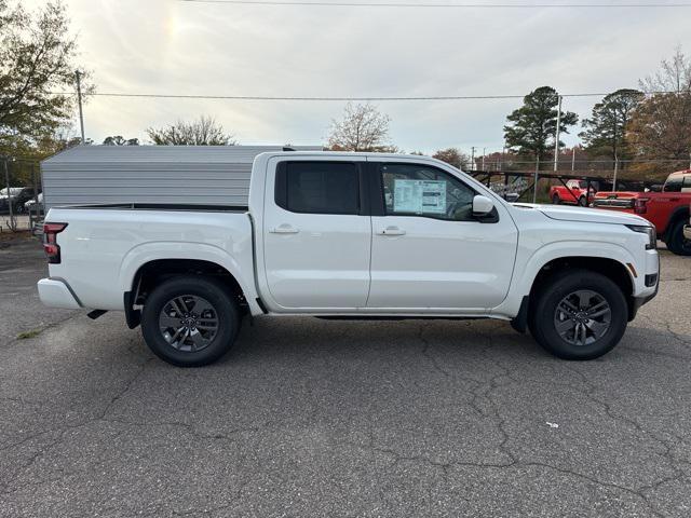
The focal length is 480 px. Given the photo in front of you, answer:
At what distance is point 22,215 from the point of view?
21.6 metres

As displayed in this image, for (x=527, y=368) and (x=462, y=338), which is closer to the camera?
(x=527, y=368)

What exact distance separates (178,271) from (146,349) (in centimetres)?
102

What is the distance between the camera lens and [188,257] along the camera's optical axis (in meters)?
4.10

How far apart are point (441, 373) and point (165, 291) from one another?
8.22 feet

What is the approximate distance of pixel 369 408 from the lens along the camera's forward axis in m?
3.48

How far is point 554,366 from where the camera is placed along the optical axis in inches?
168

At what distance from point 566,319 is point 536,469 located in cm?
202

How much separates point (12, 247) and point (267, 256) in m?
12.4

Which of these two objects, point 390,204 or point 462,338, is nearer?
point 390,204

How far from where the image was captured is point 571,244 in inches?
165

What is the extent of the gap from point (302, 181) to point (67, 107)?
14442 mm

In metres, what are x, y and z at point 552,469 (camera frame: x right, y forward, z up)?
(1.18, 2.72, -1.20)

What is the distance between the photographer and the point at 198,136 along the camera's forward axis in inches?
1334

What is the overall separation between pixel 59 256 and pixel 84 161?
28.5 ft

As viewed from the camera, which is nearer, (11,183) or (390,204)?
(390,204)

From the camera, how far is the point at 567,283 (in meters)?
4.29

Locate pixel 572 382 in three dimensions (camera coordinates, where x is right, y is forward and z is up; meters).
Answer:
(1.86, 3.91, -1.01)

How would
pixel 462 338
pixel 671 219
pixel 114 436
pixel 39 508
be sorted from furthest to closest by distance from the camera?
pixel 671 219, pixel 462 338, pixel 114 436, pixel 39 508

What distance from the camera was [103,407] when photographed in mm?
3520

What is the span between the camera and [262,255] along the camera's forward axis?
163 inches

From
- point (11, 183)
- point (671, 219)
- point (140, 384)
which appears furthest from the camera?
point (11, 183)

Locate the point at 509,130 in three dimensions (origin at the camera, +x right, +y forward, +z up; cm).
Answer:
(1792, 5222, 1414)
